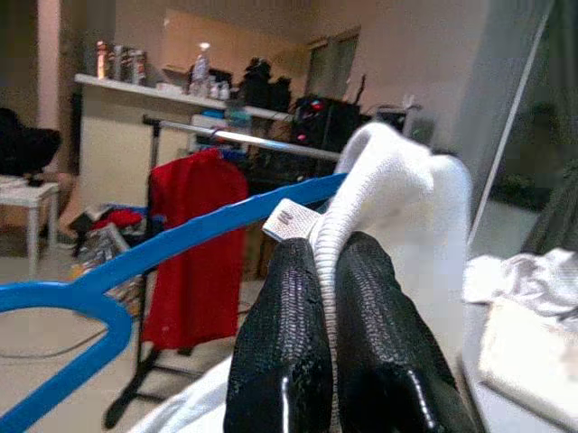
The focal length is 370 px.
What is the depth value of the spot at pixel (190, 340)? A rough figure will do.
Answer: about 1059 mm
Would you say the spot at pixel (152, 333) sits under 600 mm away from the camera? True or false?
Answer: false
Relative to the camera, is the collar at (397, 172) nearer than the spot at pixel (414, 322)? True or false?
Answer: false
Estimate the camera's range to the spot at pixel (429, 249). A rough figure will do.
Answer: about 115 mm
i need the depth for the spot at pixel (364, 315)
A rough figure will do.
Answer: about 65 mm
